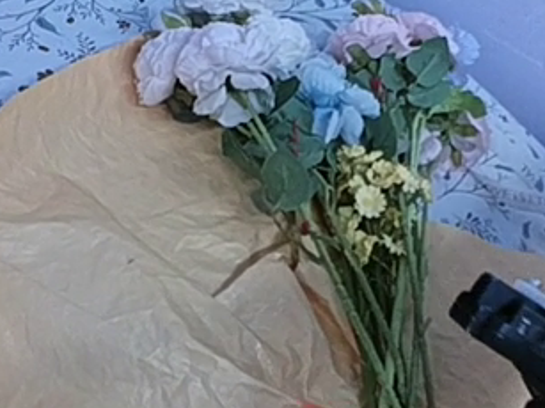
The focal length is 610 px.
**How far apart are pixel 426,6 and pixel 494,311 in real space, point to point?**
Estimated: 66.6 cm.

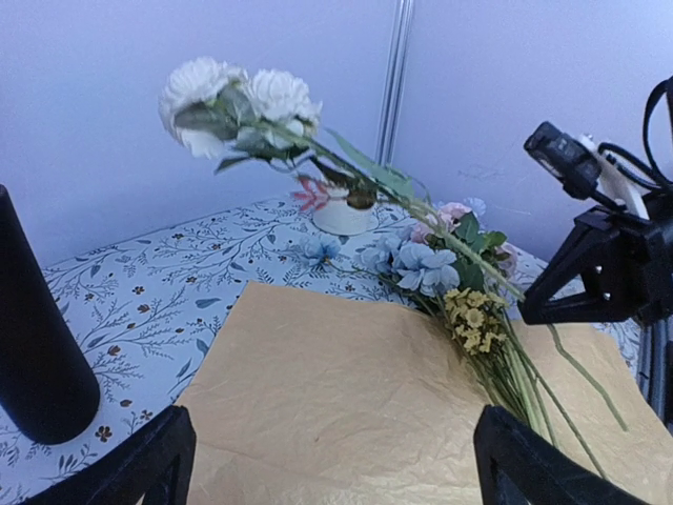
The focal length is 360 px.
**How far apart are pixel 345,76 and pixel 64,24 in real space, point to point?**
Estimated: 54.2 cm.

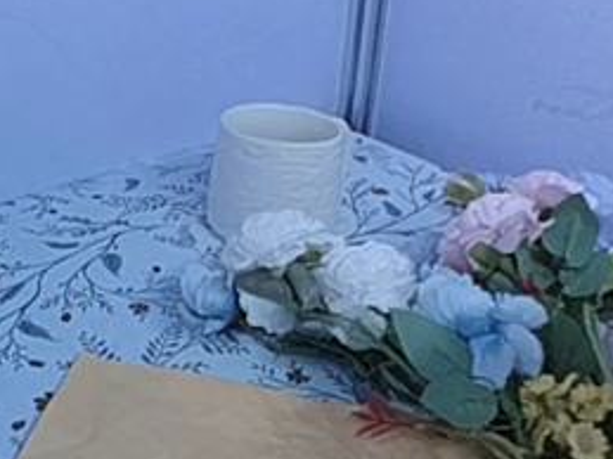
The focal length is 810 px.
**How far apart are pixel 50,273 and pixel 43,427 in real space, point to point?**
Estimated: 16.2 cm.

